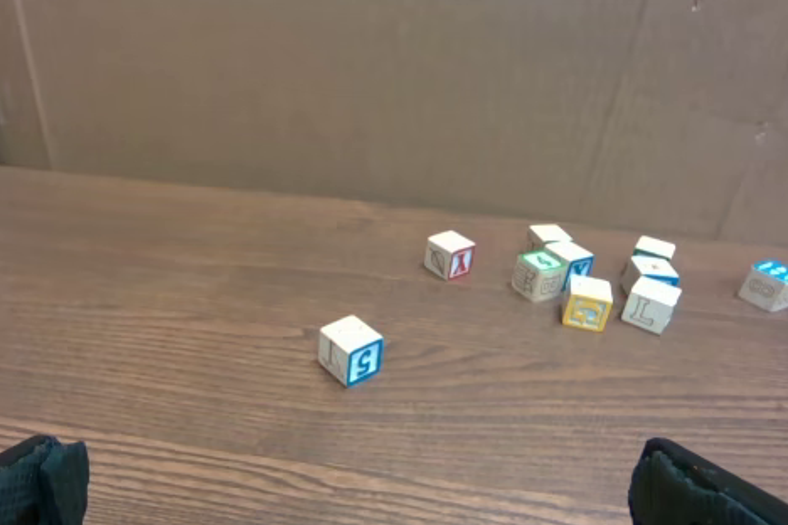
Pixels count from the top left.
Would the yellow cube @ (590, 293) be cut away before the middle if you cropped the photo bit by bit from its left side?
no
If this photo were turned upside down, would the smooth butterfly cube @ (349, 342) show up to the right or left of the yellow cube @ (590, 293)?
right
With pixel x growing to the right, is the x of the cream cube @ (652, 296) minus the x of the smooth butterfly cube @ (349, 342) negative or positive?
positive
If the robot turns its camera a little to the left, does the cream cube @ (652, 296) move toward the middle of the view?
no
